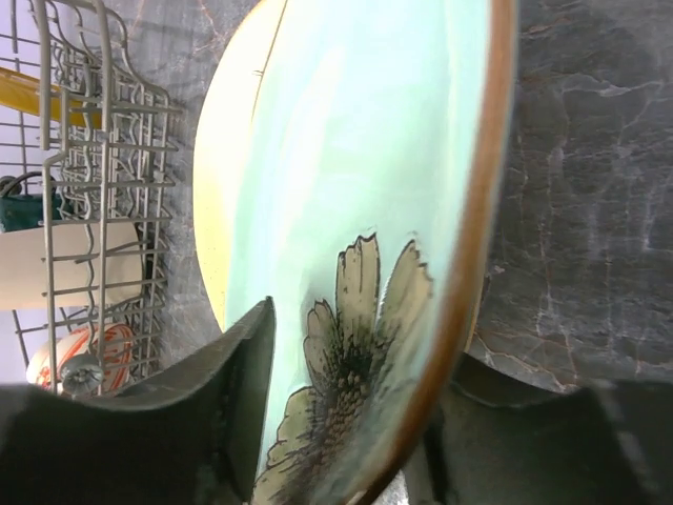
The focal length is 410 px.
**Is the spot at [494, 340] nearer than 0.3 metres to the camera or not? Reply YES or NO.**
YES

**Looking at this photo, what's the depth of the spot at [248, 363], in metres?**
0.104 metres

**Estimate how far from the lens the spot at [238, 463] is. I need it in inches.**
3.6 inches

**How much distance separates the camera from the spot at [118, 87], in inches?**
16.9 inches

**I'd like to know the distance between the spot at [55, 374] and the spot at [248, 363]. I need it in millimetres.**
318 millimetres

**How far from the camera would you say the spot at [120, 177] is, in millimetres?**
457 millimetres

